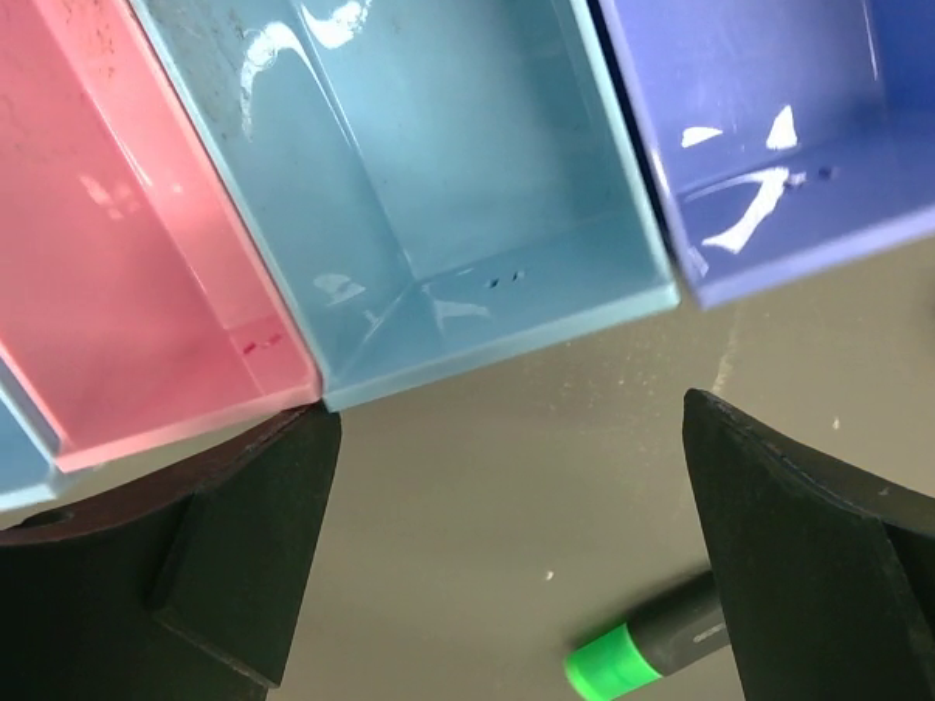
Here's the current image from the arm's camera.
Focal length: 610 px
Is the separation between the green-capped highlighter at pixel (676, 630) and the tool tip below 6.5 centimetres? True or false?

false

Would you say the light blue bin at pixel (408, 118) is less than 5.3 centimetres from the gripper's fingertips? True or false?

false

